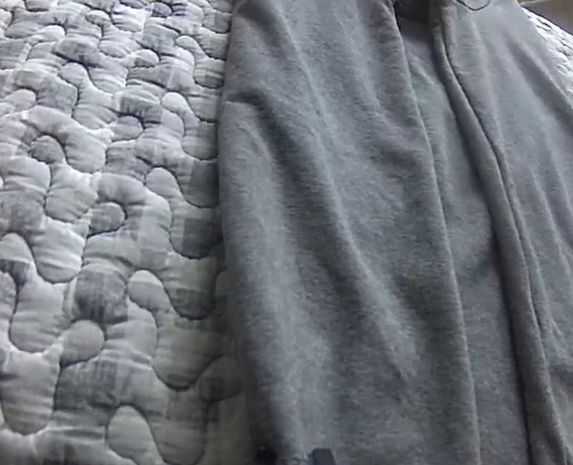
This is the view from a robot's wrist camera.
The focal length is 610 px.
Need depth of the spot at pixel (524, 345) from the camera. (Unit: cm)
roughly 22.6 centimeters

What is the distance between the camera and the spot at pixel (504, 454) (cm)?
roughly 19.4 centimeters

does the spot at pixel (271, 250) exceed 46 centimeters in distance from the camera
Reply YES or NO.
NO

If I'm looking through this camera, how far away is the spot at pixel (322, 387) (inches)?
roughly 6.9 inches

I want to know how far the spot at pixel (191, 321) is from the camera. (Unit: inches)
roughly 7.6 inches

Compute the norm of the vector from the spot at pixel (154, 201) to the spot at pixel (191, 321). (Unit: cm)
roughly 5.1 centimeters

